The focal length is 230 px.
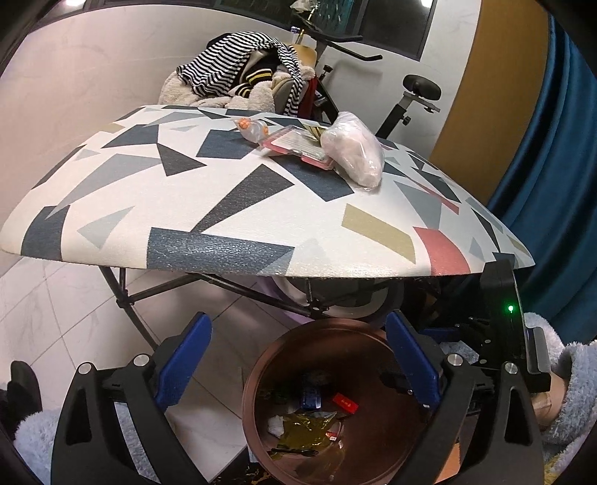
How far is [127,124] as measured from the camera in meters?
0.34

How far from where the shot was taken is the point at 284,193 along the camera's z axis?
24.4 centimetres

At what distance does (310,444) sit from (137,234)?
471 millimetres

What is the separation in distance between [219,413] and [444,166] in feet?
3.49

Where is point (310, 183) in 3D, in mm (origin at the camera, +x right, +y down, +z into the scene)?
(17, -79, 274)

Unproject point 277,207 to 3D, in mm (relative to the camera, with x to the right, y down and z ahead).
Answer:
(-18, -39, 220)

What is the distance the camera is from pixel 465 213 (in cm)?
36.6

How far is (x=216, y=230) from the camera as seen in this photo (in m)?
0.18

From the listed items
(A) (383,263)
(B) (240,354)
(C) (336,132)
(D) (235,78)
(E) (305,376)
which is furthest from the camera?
(D) (235,78)

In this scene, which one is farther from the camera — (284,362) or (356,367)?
(356,367)

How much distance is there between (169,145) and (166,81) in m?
0.82

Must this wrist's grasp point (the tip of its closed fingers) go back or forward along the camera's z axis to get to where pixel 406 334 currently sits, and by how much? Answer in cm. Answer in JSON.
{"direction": "back", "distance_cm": 4.3}

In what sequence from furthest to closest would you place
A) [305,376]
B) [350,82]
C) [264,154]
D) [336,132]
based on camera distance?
[350,82] → [305,376] → [264,154] → [336,132]

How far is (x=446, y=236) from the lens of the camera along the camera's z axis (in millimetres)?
268

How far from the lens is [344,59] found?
1.11 metres

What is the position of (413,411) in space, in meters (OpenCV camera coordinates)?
(0.180, 0.252, 0.252)

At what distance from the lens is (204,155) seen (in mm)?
278

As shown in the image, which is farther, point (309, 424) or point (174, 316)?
point (174, 316)

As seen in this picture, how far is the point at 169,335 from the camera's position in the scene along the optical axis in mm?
549

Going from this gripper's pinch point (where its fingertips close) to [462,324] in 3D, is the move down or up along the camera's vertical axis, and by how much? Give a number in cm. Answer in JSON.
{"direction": "down", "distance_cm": 5.9}

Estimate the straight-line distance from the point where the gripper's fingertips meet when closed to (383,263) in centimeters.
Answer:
11.0

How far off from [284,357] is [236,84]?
3.119ft

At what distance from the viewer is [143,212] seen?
6.79 inches

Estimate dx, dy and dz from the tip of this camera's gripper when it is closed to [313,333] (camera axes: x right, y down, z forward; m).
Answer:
(0.024, 0.086, 0.179)

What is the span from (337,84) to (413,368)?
5.408ft

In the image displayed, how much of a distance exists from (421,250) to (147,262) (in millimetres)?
264

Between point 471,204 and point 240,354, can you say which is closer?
point 471,204
